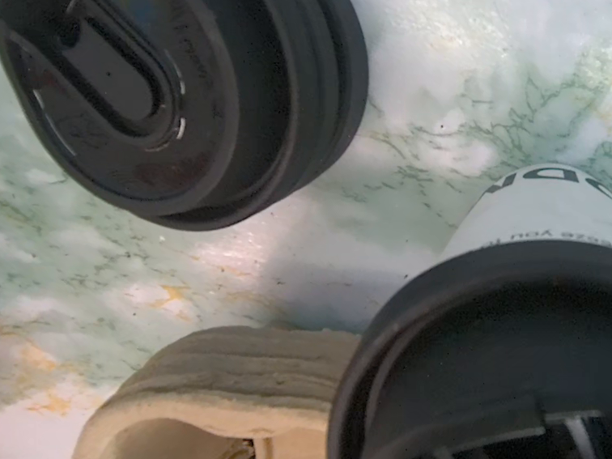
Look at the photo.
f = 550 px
is point (129,306) behind point (143,20) depth-wise
Write 1 for yes and 0 for no.
1
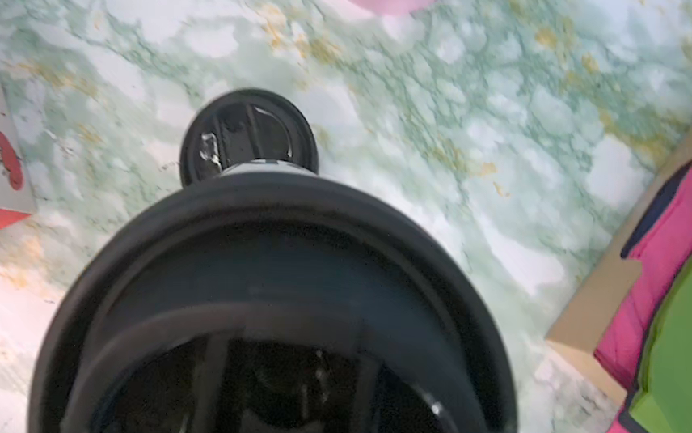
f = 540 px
is point (505,375) behind point (508,223) depth-wise
Write 1 for yes and 0 for no.
0
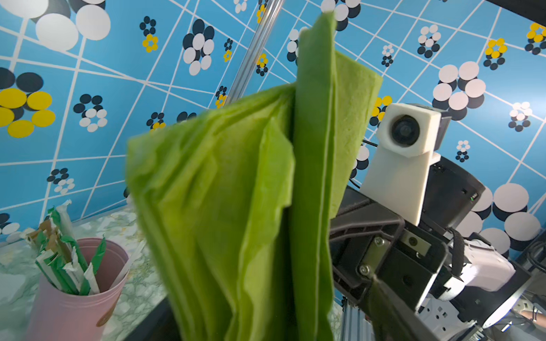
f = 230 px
is point (24,59) behind point (0,167) depth-wise
Write 1 for yes and 0 for no.
0
